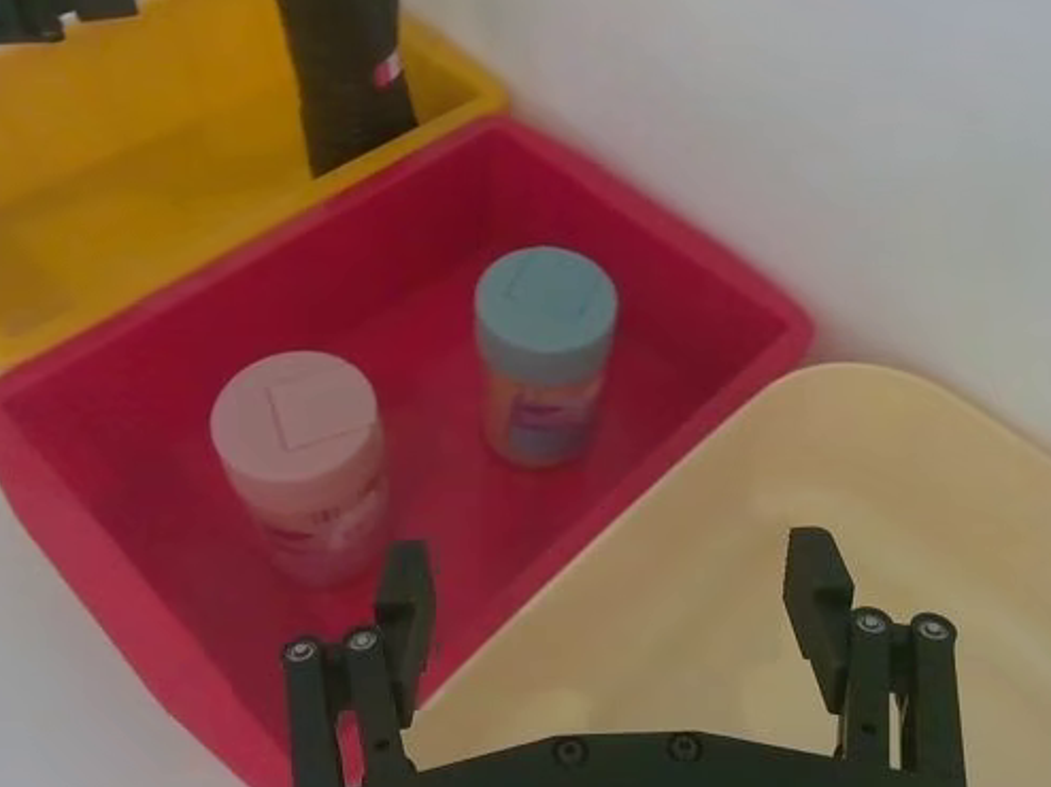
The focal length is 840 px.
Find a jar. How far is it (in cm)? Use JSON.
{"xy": [545, 298], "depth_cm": 28.8}
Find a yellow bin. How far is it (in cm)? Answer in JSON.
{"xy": [69, 175], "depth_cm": 41.6}
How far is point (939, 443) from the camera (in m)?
0.29
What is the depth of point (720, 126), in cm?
31.7
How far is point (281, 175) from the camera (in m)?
0.43
